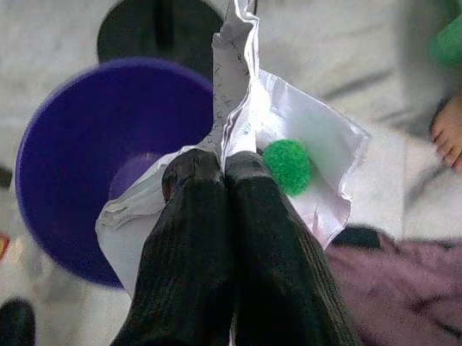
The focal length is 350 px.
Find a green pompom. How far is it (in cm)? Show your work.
Position in the image: (285, 156)
Edge pixels: (278, 141), (303, 191)
Size in the image = sqrt((303 - 278)^2 + (191 - 141)^2) = 56 px
Physical size ≈ 1.9 cm
Distance from the camera = focal length * physical size / size in the image = 350 * 1.9 / 56 = 11.9 cm
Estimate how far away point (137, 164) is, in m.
0.684
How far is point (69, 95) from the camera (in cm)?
42.0
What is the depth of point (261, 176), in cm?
7.6
